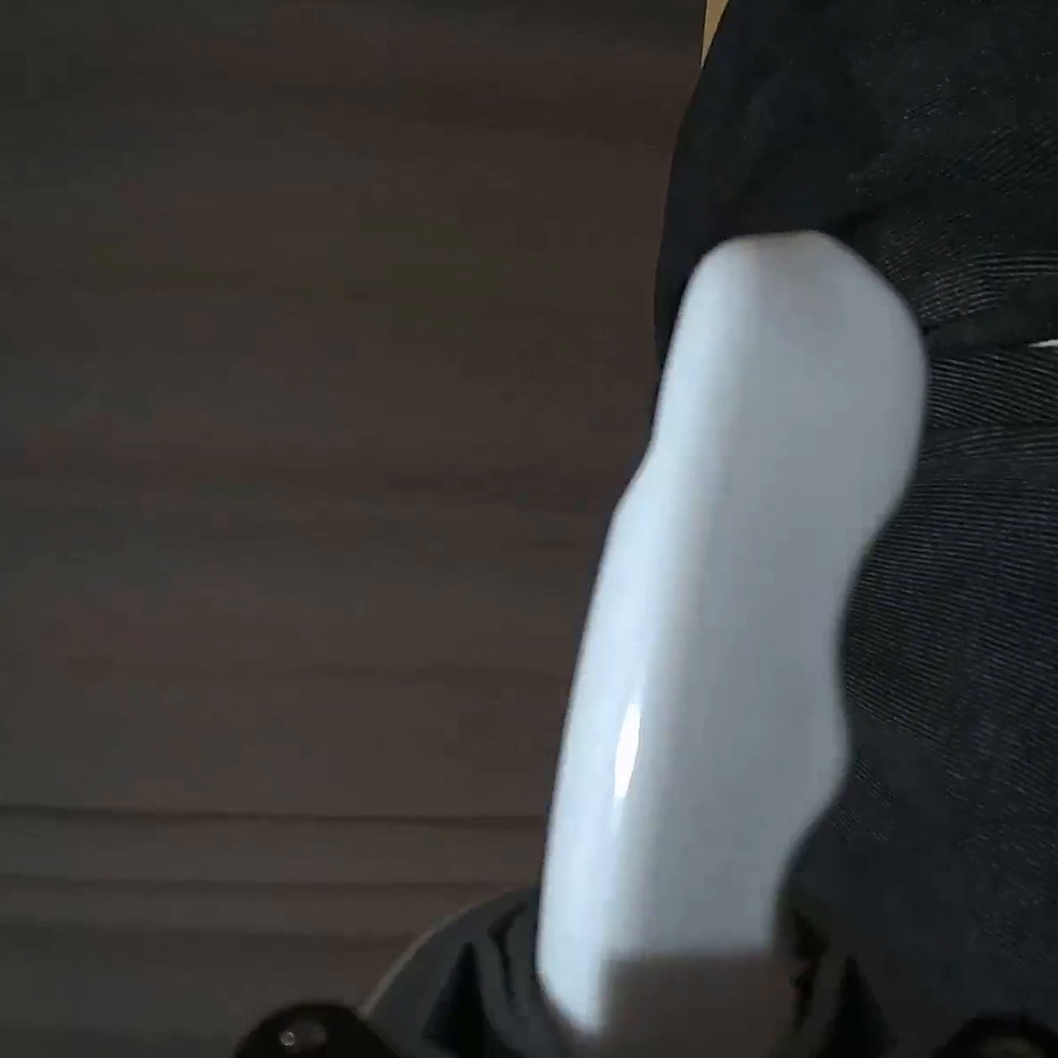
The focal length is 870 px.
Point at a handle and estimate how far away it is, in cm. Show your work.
Location: (718, 610)
Edge pixels: (560, 758), (817, 815)
Size in the image = √((817 − 560)² + (815 − 758)²) = 263 px
Actual size ≈ 2.6 cm
Distance from the camera = focal length × actual size / size in the image = 870 × 2.6 / 263 = 8.6 cm
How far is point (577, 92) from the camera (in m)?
0.998
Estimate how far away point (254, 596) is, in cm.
106.8
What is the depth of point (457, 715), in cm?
115.2
